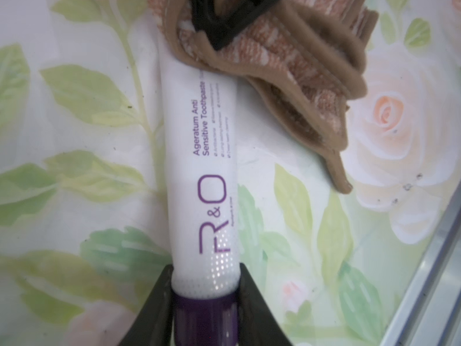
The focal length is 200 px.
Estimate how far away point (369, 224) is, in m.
0.13
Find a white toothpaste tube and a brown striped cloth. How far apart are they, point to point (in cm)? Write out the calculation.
White toothpaste tube: at (198, 92), depth ≈ 9.8 cm
Brown striped cloth: at (298, 55), depth ≈ 9.2 cm
Offset in the image plane ≈ 5.0 cm
Depth offset = 9.8 - 9.2 = 0.6 cm
Distance = √(offset in the image plane² + depth offset²) = √(5.0² + 0.6²) = 5.0 cm
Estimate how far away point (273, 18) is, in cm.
8.6
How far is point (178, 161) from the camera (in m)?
0.09
